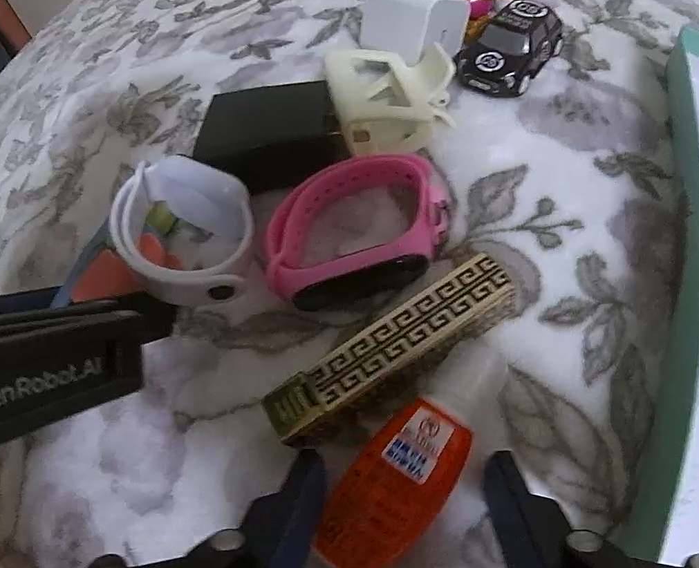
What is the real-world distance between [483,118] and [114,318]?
0.513ft

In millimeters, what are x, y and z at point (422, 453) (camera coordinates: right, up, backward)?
(18, -43, -101)

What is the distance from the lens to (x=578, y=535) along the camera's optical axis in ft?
0.220

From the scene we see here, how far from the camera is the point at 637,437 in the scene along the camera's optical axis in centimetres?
10.4

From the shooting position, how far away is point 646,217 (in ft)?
0.440

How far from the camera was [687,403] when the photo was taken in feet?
0.268

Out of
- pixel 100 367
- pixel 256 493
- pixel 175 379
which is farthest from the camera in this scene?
pixel 175 379

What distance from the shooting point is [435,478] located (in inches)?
3.82

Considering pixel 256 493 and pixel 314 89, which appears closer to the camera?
pixel 256 493

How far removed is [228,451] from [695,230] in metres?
0.172

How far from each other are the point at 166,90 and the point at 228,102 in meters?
0.104

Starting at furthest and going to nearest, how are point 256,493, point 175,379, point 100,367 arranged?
point 175,379, point 256,493, point 100,367

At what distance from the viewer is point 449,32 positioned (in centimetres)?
16.6

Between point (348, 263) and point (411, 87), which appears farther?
point (411, 87)

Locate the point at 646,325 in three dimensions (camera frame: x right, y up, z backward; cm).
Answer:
(10.0, -1.1, -11.8)

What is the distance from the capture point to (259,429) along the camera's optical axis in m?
0.132

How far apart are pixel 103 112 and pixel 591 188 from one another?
294mm

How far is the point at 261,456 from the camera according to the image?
0.129 m

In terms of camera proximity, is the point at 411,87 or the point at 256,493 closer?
the point at 256,493

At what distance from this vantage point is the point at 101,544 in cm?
12.6

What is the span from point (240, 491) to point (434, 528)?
0.064m

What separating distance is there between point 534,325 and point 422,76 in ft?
0.346

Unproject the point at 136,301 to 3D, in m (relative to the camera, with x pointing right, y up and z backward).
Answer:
(-0.075, -0.004, -0.136)
